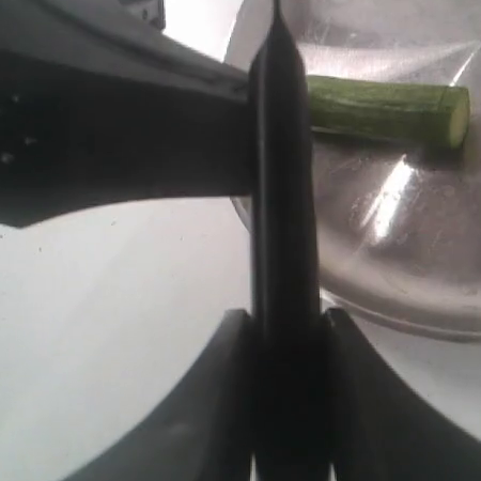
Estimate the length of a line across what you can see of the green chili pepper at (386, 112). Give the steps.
Actual size ~ 2.3 cm
Edges: (385, 140), (389, 84)
Size in the image = sqrt((389 - 385)**2 + (140 - 84)**2) = 56 px
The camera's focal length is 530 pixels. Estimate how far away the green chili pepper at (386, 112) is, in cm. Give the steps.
Distance from the camera = focal length * actual size / size in the image = 530 * 2.3 / 56 = 21.8 cm
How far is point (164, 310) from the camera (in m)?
0.265
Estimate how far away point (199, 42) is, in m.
0.324
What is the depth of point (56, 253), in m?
0.320
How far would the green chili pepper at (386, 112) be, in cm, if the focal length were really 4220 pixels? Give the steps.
Distance from the camera = focal length * actual size / size in the image = 4220 * 2.3 / 56 = 173.3 cm
